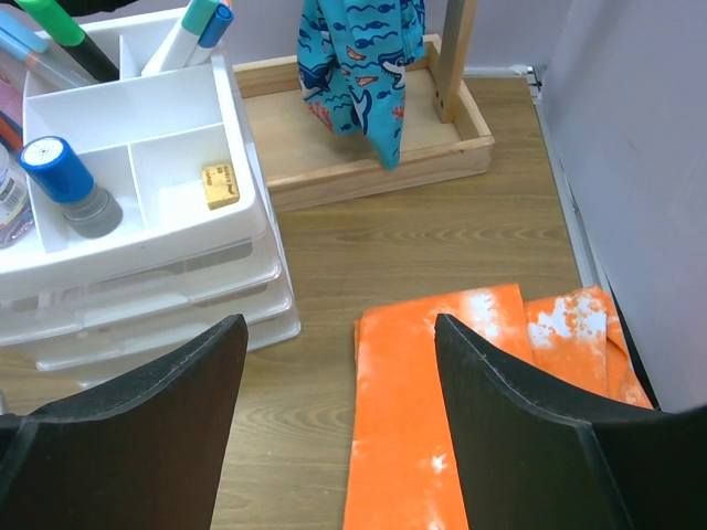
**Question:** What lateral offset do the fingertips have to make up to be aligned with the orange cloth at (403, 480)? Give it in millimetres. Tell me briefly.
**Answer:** Probably 48 millimetres to the right.

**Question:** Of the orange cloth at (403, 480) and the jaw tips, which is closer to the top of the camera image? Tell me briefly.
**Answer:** The jaw tips are closer to the top edge than the orange cloth at (403, 480).

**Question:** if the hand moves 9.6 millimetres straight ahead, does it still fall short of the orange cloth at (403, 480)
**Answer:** yes

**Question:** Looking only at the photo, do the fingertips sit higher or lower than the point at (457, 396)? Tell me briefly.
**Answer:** In the photo, the fingertips appear higher than the point at (457, 396).

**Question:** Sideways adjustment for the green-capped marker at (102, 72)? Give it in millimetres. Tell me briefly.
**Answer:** About 177 millimetres to the left.

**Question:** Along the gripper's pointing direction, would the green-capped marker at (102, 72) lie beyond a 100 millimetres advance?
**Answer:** yes

